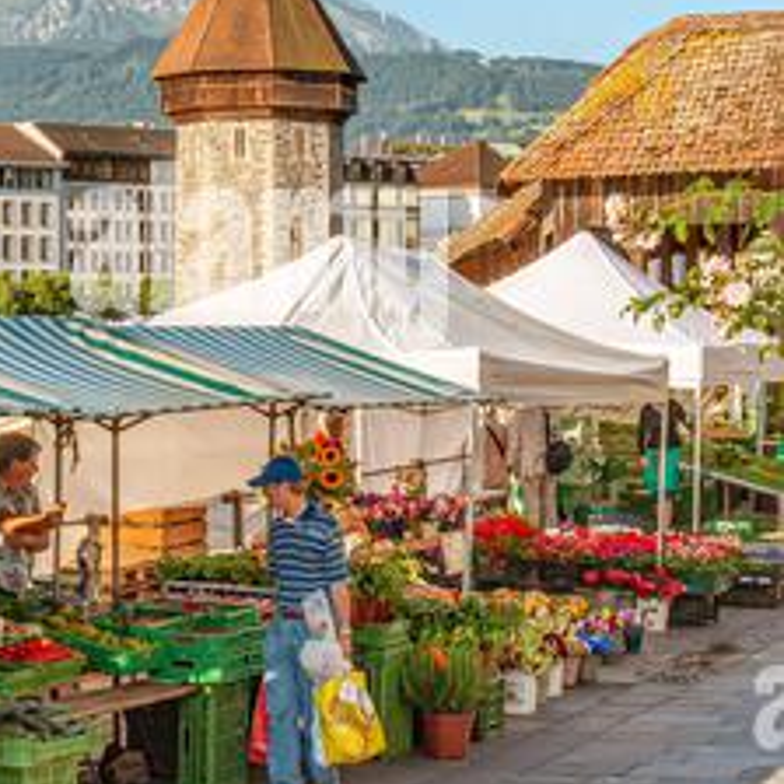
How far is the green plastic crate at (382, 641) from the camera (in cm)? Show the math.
Edge pixels: (354, 644), (410, 636)
Physical size ≈ 30.7 cm
Size in the image = √((410 - 354)² + (644 - 636)²) = 57 px
Focal length ≈ 2360 px
Distance = focal length × physical size / size in the image = 2360 × 30.7 / 57 = 1271.1 cm
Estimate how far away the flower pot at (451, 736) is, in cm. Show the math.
Edge pixels: (422, 736), (473, 736)
Physical size ≈ 27.8 cm
Size in the image = 473 - 422 = 51 px
Distance = focal length × physical size / size in the image = 2360 × 27.8 / 51 = 1286.4 cm
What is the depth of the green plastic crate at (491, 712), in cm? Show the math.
Edge pixels: (495, 676), (485, 738)
Physical size ≈ 36.6 cm
Size in the image = √((495 - 485)² + (738 - 676)²) = 63 px
Distance = focal length × physical size / size in the image = 2360 × 36.6 / 63 = 1371.0 cm
